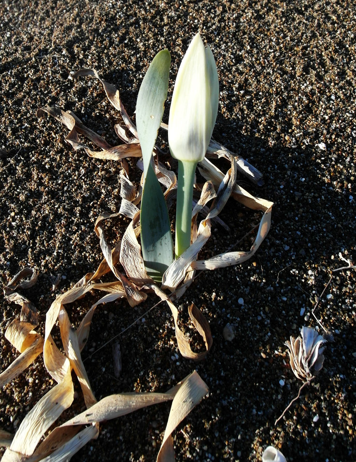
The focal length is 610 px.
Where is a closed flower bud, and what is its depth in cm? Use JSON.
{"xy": [194, 103], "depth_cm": 32.7}
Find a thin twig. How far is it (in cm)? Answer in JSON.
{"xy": [124, 330], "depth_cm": 41.5}
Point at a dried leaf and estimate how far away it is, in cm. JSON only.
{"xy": [44, 415], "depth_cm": 36.9}
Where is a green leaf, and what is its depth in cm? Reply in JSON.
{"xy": [152, 186], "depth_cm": 38.7}
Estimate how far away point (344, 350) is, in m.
0.409
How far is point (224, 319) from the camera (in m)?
0.420
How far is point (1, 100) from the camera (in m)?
0.551
